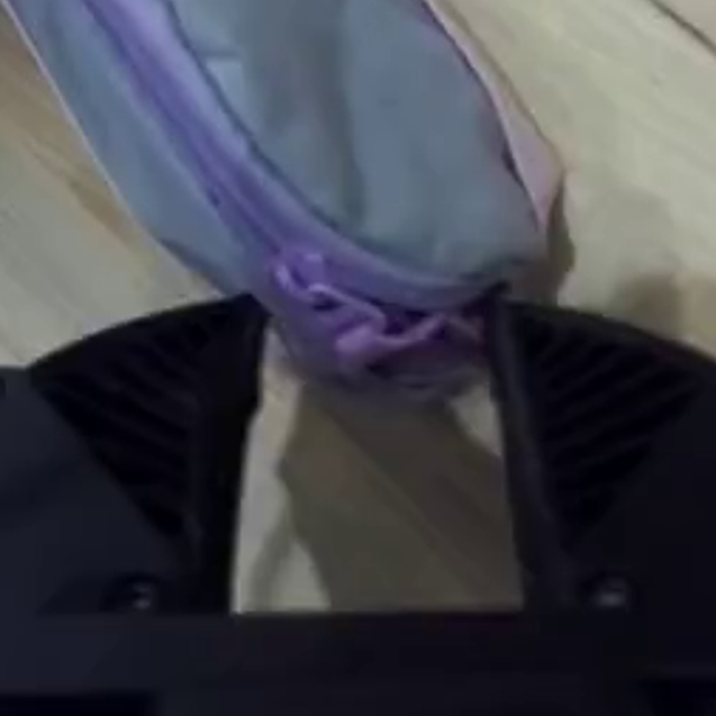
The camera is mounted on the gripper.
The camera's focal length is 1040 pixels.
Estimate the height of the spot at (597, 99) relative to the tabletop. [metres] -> 0.000 metres
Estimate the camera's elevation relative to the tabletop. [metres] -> 0.254 metres
